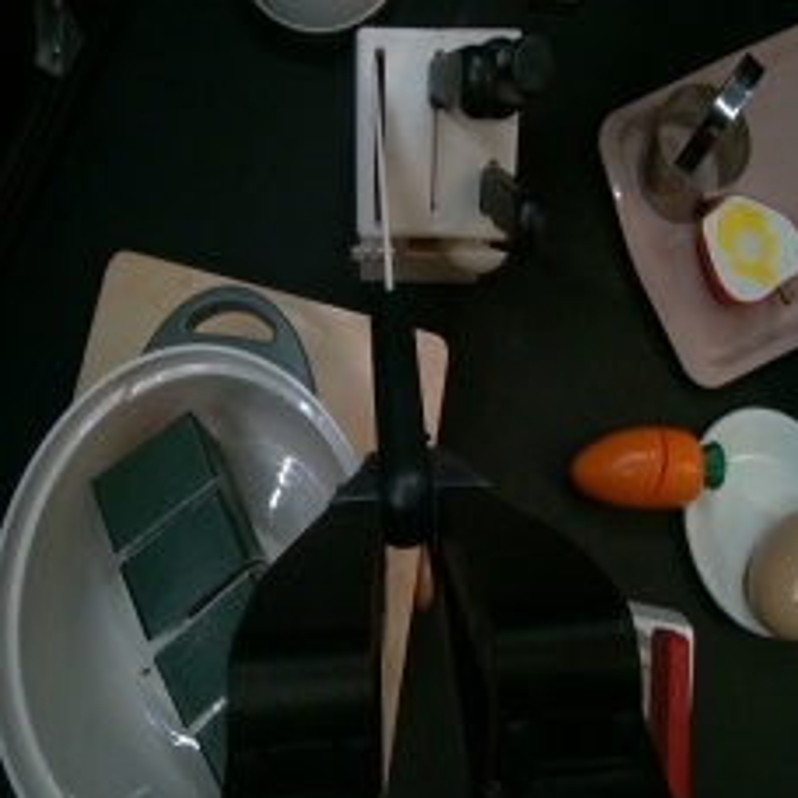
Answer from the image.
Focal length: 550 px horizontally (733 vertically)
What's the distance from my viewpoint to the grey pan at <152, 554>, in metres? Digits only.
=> 0.17
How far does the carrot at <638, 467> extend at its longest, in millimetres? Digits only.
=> 79
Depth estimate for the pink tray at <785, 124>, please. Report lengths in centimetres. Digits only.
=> 35
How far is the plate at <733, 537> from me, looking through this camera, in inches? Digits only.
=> 12
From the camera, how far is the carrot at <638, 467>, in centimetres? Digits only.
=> 29
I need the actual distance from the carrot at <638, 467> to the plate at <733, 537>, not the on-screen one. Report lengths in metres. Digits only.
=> 0.07
